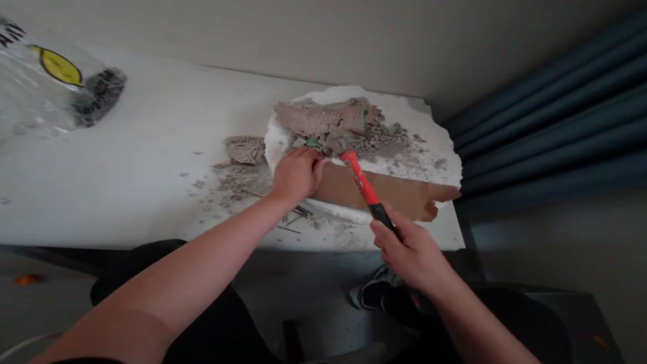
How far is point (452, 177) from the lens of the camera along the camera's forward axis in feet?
1.694

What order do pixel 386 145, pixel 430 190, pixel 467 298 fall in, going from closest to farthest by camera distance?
1. pixel 467 298
2. pixel 430 190
3. pixel 386 145

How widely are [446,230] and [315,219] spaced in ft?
1.036

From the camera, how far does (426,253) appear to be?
27.7 centimetres

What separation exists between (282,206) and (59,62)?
543mm

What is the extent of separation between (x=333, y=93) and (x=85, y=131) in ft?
1.821

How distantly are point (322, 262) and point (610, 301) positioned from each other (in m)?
0.735

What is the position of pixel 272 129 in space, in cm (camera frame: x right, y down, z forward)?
(-10.3, -14.0, 47.6)

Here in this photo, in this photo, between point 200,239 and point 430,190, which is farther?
point 430,190

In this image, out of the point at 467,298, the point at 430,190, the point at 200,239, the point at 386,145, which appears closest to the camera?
the point at 467,298

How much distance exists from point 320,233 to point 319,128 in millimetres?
284

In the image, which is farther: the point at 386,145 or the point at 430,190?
the point at 386,145

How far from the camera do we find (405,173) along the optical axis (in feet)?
1.629

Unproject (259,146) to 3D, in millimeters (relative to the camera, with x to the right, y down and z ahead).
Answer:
(-145, -107, 535)

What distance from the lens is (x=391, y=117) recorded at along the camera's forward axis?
55.9 cm

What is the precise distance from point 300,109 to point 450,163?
0.365 m

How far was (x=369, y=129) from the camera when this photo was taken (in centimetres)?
51.2

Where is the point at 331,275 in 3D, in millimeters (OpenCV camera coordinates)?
(27, 422, 855)

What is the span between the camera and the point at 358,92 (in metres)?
0.568

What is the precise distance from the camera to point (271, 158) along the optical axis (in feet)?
1.466

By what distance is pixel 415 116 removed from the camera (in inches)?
22.85

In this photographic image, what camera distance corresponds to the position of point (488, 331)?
0.811 ft
